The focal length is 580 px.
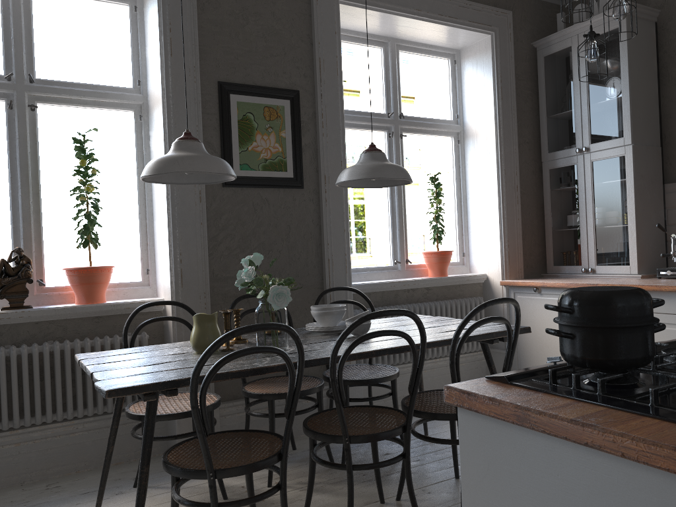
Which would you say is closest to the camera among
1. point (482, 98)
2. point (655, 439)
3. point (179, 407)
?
point (655, 439)

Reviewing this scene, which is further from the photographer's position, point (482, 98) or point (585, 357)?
point (482, 98)

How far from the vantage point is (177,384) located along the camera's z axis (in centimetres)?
196

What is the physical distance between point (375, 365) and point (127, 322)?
55.7 inches

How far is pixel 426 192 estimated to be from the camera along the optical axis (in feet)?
30.0

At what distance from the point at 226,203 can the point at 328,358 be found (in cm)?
152

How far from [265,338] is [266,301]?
0.50 ft

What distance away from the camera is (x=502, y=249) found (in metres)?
4.55

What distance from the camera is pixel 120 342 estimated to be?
128 inches

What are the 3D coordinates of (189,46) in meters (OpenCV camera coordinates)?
(-0.98, -1.17, 3.31)

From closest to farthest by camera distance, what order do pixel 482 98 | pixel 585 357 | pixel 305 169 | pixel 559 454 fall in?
pixel 559 454
pixel 585 357
pixel 305 169
pixel 482 98

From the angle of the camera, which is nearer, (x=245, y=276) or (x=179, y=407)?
(x=245, y=276)

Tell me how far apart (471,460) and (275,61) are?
3.05m

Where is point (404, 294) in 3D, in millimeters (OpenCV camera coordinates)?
(305, 301, 4338)

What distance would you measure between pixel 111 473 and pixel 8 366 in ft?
2.53

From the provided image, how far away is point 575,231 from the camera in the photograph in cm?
449

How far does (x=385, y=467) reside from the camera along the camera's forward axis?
9.94 ft

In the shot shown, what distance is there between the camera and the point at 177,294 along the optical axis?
325cm

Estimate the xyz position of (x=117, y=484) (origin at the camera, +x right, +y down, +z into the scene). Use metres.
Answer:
(-1.25, 1.17, 2.97)

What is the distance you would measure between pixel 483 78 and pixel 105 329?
10.8 feet

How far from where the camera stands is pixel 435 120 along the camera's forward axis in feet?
15.6

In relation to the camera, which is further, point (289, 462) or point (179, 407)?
point (289, 462)

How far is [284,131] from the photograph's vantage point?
3620mm
